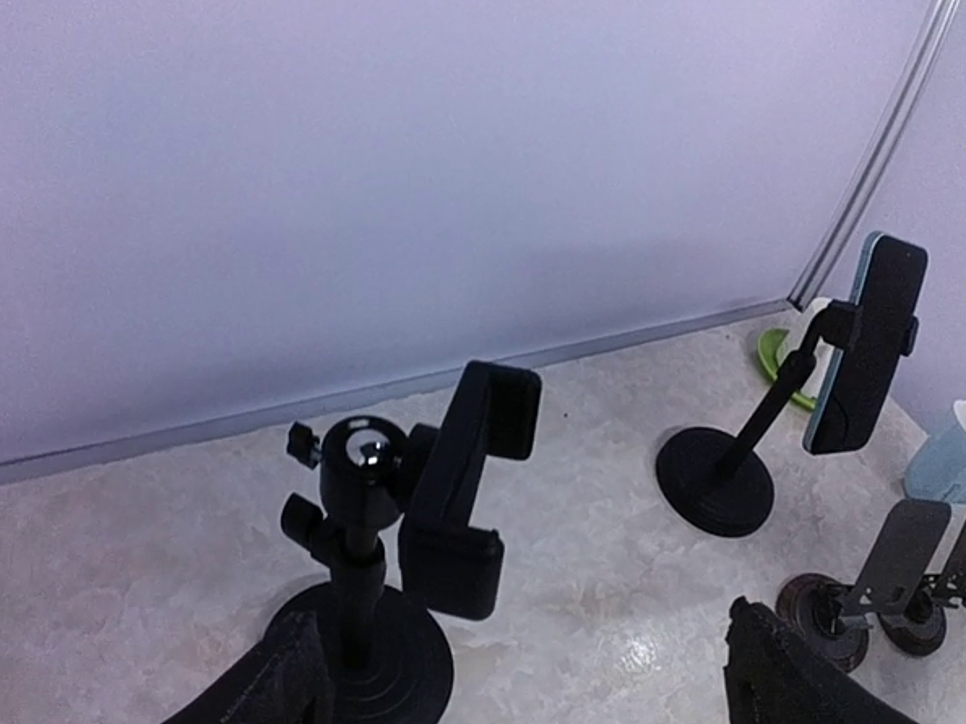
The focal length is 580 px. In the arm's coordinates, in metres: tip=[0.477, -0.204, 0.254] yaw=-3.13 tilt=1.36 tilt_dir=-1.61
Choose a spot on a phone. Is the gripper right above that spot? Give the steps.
Phone: pixel (892, 268)
Spot straight below the gripper: below the picture
Error right in the picture ≈ 0.230 m
Error up in the picture ≈ 0.220 m
Picture right, in the arm's axes = (cos(yaw), sin(yaw)) = (cos(-3.13), sin(-3.13)) = (-1.000, -0.012)
Picture up, in the arm's axes = (-sin(yaw), cos(yaw)) = (0.012, -1.000)
Move = error right × picture right + error up × picture up = 0.230 × (-1.000, -0.012) + 0.220 × (0.012, -1.000) = (-0.227, -0.223) m
Target = tip + move = (0.477, -0.204) + (-0.227, -0.223) = (0.250, -0.427) m
Distance to move = √((-0.227)² + (-0.223)²) = 0.318 m
Lined up (within 0.02 m)? 0.318 ≥ 0.02, so no
